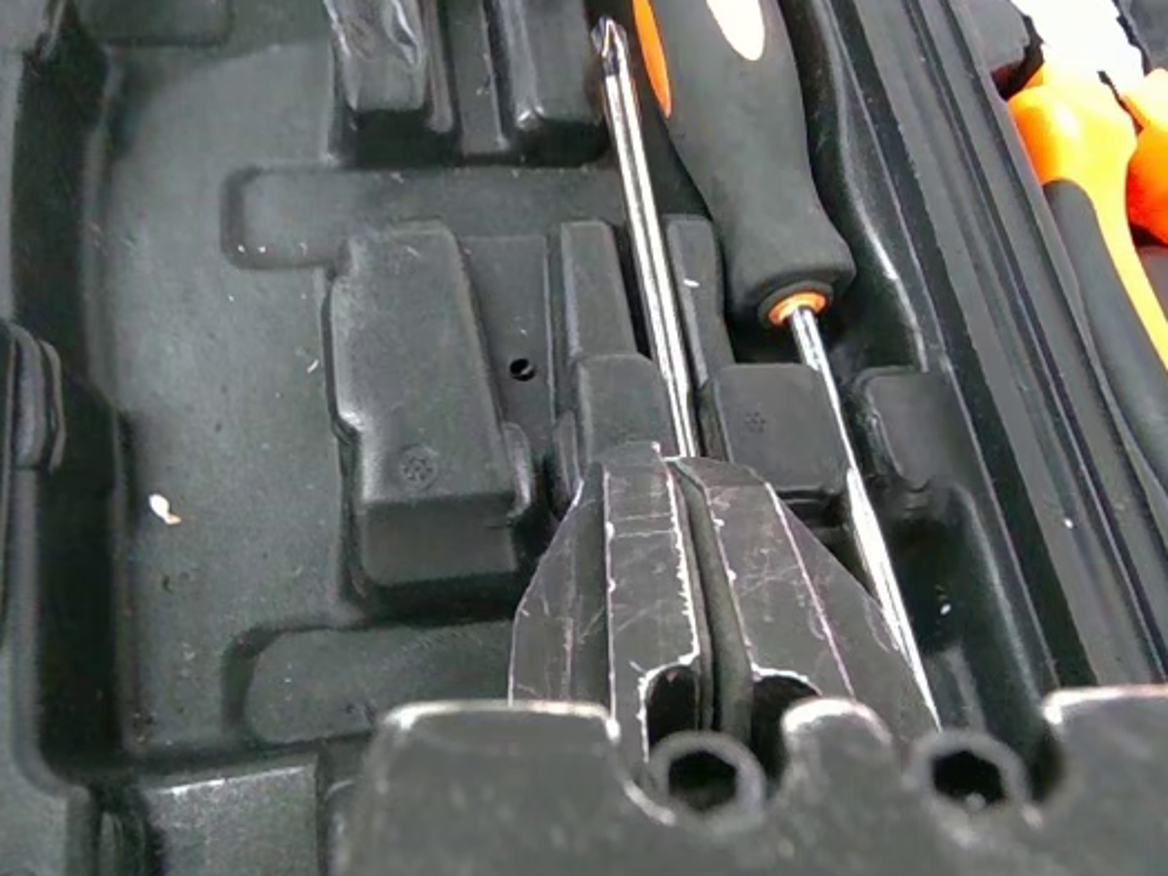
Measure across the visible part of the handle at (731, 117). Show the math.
Actual size ≈ 2.2 cm
Edges: (669, 135), (802, 98)
Size in pixels = sqrt((802 - 669)^2 + (135 - 98)^2) = 138 px
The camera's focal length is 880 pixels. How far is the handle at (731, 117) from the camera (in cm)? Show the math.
Distance from the camera = focal length * actual size / size in pixels = 880 * 2.2 / 138 = 14.0 cm
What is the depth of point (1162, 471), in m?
0.121
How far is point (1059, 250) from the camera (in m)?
0.131
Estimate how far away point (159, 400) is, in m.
0.124
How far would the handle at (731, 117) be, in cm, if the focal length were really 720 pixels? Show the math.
Distance from the camera = focal length * actual size / size in pixels = 720 * 2.2 / 138 = 11.5 cm
